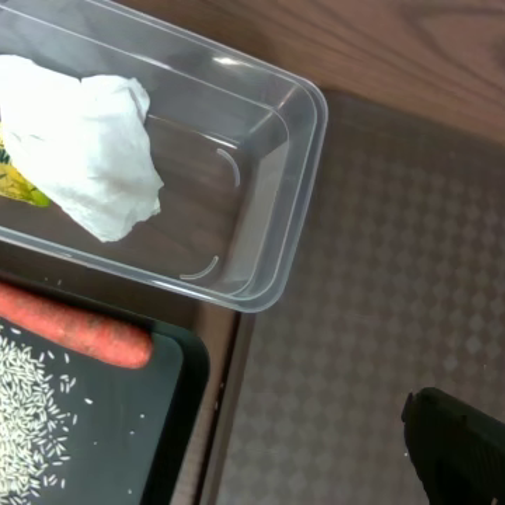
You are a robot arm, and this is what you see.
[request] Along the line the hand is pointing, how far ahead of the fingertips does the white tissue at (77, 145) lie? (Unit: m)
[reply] 0.220m
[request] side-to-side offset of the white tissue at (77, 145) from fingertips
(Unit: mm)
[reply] Left by 72mm
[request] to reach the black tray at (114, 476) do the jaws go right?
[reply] No
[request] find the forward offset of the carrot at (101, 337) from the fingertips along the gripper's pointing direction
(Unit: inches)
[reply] 6.3in
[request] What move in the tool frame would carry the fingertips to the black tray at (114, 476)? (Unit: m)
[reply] Left by 0.051m, down by 0.193m, forward by 0.134m
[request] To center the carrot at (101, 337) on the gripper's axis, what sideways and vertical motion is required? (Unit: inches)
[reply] Left by 2.2in, down by 3.9in
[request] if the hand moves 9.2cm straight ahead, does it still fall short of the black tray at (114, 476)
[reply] Yes
